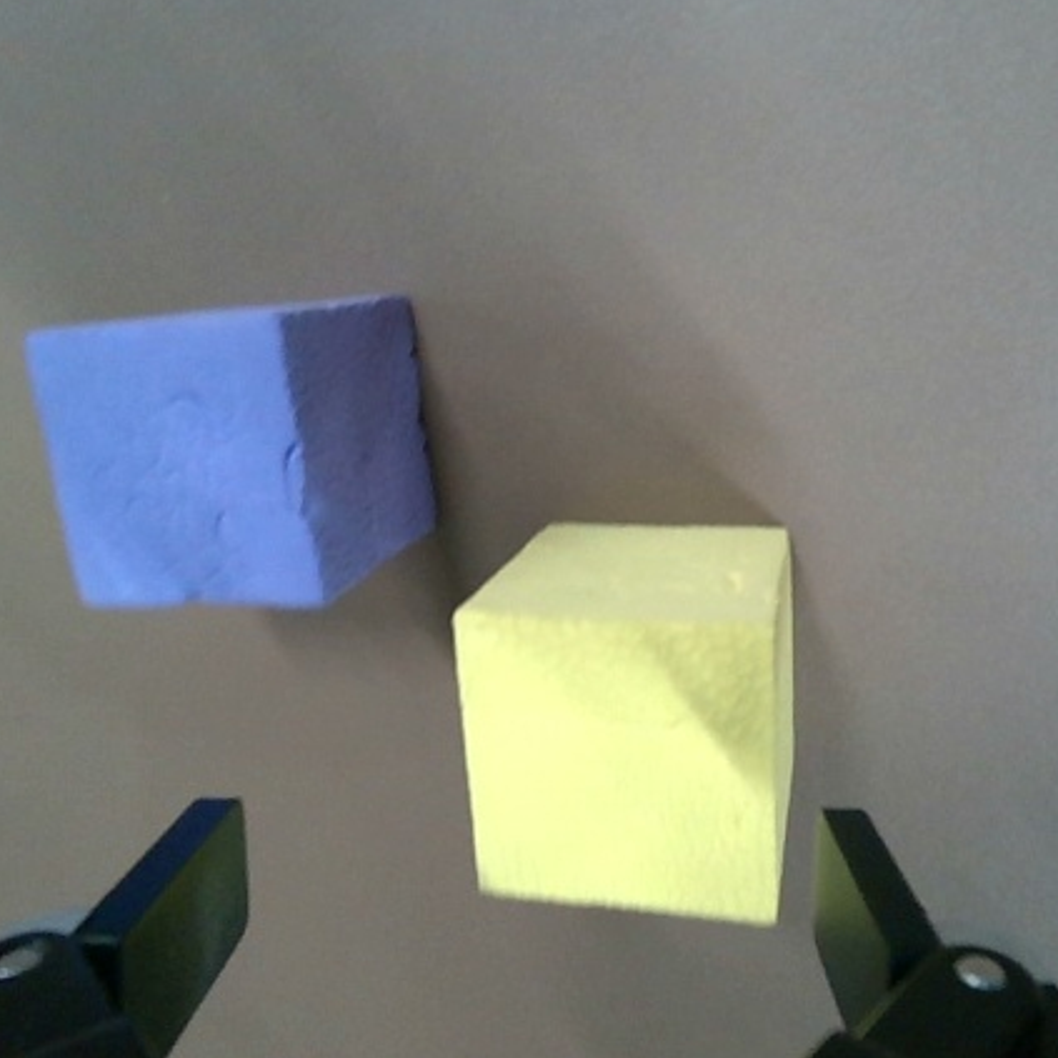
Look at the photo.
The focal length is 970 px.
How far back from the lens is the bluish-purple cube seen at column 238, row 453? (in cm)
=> 18.5
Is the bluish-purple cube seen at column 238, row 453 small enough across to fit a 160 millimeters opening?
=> Yep
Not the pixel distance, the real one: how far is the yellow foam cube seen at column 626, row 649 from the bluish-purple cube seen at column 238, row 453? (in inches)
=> 3.3
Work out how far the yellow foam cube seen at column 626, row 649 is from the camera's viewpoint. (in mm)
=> 171
